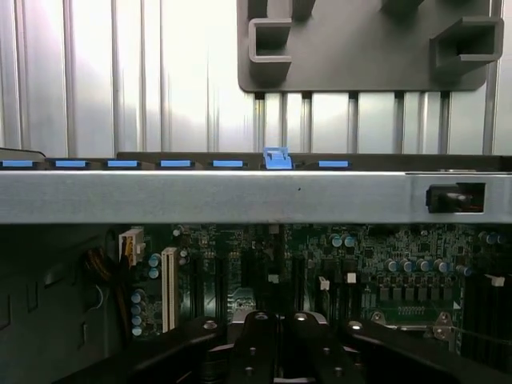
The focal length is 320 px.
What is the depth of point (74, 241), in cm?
18.8
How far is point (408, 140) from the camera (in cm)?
27.3
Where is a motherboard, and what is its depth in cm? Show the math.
Position in the image: (397, 276)
Opposite edges: (131, 282), (468, 276)
Apparent size = √((468 - 131)² + (282 - 276)²) = 337 px
Real size ≈ 27.6 cm
Distance = focal length · real size / apparent size = 320 · 27.6 / 337 = 26.2 cm
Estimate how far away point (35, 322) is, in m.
0.155
